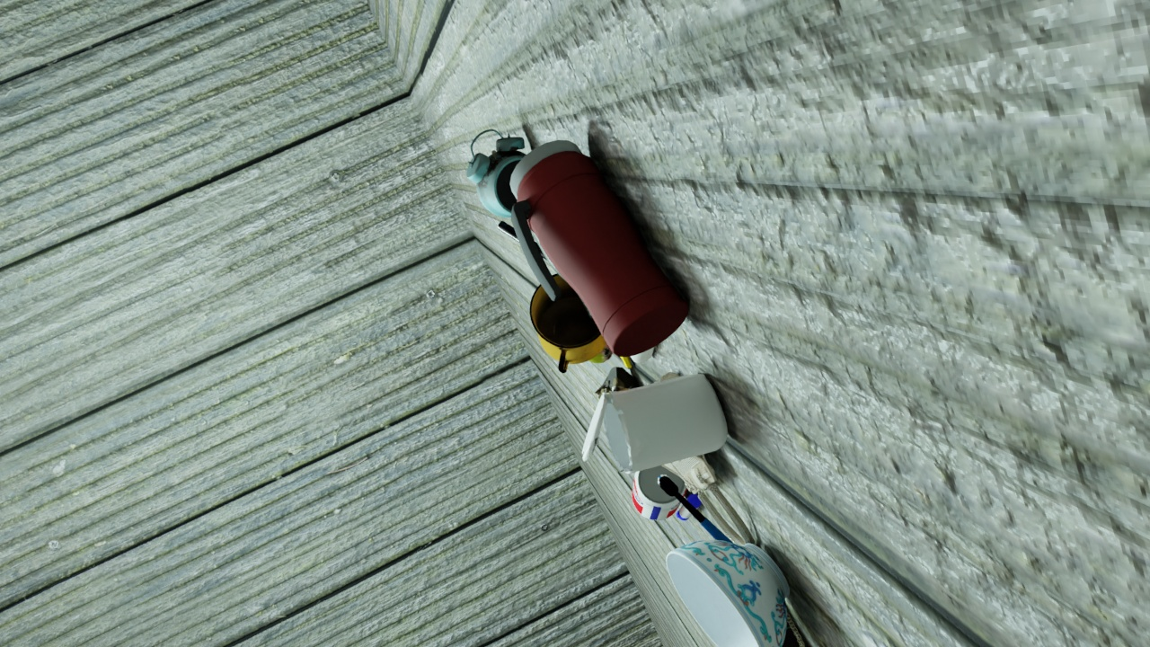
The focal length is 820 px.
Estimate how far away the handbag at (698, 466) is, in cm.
91.2
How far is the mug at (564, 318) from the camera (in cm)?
106.0
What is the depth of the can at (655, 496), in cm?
112.3
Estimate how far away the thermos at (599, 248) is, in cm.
73.9
